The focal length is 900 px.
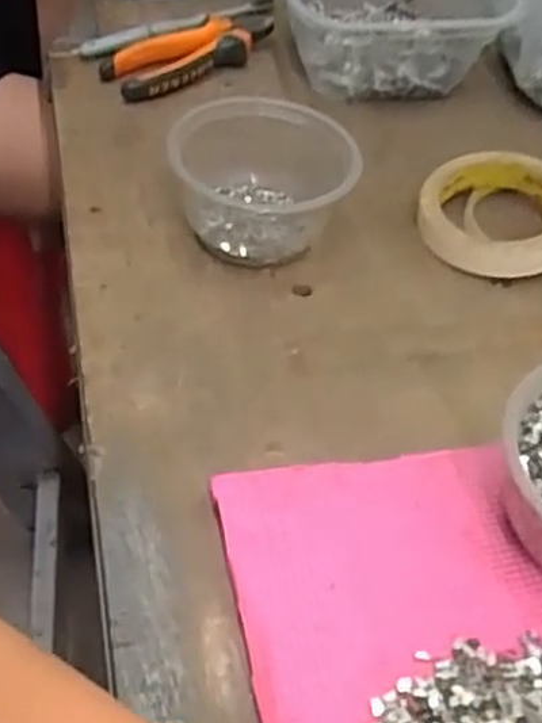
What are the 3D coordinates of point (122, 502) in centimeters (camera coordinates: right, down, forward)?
(-7.4, 7.0, 44.5)

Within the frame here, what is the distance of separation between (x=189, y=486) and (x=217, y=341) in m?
0.10

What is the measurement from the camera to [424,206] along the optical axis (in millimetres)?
579

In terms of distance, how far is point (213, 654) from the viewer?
39.9 cm

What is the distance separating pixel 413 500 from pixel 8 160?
60.2 cm

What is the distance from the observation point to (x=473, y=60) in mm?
683

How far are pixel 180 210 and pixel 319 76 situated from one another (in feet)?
0.69

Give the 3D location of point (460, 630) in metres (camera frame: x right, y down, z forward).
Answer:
(0.082, 0.118, 0.407)

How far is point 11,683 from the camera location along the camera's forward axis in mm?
317

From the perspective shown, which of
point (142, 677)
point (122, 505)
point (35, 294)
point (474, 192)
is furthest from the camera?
point (35, 294)

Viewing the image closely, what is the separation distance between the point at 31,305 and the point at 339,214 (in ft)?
2.92

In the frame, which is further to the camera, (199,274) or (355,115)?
(355,115)

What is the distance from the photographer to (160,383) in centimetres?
49.3

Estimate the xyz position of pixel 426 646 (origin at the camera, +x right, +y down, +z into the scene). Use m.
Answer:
(0.066, 0.123, 0.399)

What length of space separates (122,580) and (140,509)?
0.04 meters

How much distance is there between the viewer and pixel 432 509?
45.0cm

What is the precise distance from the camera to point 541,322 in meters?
0.55

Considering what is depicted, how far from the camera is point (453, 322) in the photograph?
54.8 centimetres

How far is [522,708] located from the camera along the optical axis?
38.2 cm

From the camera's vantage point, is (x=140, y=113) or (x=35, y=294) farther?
(x=35, y=294)

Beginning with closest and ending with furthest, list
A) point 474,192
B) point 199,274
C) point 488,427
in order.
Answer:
1. point 488,427
2. point 199,274
3. point 474,192

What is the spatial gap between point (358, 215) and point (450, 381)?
144mm

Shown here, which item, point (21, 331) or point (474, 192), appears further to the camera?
point (21, 331)
